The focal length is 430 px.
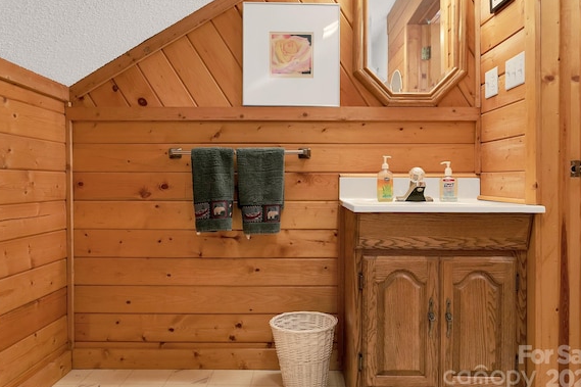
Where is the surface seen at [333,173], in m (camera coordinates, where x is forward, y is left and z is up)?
(2.07, -0.21, 0.10)

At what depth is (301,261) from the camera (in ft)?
6.80

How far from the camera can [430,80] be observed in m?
2.03

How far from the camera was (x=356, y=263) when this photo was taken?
1636 millimetres

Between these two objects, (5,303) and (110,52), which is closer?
(5,303)

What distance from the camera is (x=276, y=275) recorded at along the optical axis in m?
2.08

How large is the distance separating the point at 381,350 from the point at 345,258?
46 centimetres

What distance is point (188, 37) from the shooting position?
207 cm

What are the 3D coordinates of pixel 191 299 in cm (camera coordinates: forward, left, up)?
(209, 48, -52)

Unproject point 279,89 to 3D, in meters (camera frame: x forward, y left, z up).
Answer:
(2.05, 0.05, 0.50)

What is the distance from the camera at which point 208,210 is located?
194cm

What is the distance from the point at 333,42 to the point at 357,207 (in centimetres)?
94

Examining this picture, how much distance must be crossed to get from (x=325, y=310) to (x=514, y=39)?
4.78 feet

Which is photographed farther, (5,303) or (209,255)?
(209,255)

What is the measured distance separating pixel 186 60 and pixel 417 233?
4.44ft

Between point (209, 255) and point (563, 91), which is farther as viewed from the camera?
point (209, 255)

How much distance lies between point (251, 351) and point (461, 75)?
65.9 inches

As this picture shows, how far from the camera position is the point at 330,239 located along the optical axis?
207cm

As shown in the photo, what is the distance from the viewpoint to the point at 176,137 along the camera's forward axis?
2.08 metres

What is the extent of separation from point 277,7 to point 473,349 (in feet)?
5.66

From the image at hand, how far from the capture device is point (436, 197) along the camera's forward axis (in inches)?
80.5
